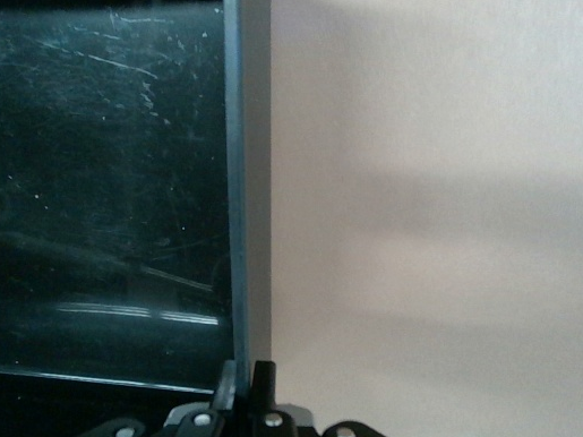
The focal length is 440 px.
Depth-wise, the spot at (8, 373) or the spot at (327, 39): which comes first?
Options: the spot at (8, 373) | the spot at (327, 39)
the spot at (327, 39)

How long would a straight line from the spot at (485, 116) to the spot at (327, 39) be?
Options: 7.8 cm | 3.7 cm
7.8 cm

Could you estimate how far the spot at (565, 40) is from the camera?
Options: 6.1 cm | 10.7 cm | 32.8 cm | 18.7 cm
18.7 cm

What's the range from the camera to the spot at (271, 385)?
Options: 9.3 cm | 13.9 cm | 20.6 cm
13.9 cm

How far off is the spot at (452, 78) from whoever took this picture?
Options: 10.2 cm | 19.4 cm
19.4 cm

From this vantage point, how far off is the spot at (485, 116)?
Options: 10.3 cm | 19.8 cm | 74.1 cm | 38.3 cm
19.8 cm

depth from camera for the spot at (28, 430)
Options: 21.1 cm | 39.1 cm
21.1 cm

